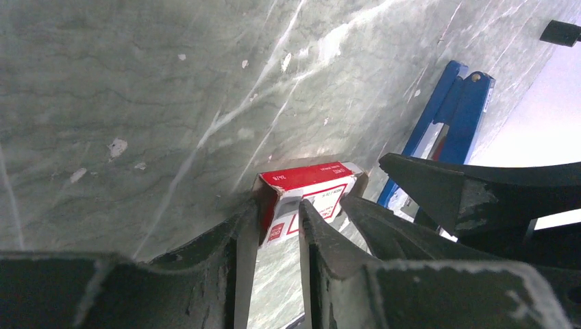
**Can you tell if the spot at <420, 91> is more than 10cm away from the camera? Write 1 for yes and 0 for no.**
1

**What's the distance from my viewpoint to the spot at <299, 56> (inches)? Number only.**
4.7

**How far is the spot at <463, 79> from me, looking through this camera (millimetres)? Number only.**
236

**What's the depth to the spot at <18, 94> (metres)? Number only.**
0.066

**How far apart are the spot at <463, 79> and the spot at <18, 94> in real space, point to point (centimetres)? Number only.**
26.9

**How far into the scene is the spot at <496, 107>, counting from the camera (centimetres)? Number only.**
48.0

